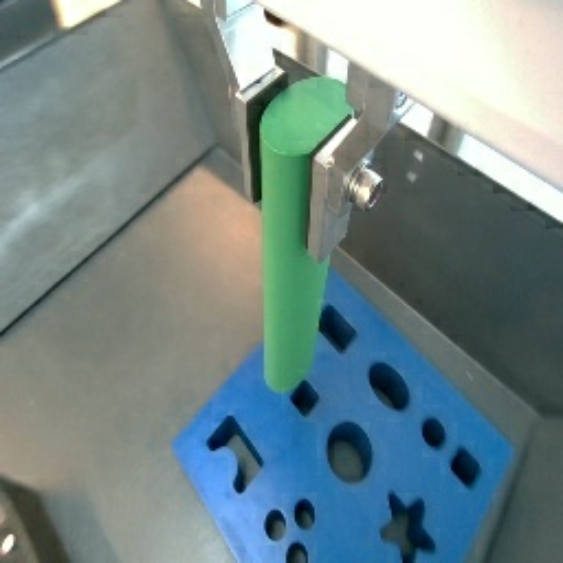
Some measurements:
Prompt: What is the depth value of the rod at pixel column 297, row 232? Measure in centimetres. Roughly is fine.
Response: 14 centimetres

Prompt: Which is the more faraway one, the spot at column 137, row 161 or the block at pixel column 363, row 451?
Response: the spot at column 137, row 161

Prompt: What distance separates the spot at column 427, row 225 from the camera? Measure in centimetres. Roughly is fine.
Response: 39 centimetres

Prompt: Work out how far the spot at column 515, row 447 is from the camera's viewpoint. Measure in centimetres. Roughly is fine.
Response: 36 centimetres

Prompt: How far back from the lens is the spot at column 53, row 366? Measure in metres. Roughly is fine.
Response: 0.42 metres

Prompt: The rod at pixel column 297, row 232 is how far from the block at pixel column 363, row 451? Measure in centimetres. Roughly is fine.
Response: 26 centimetres

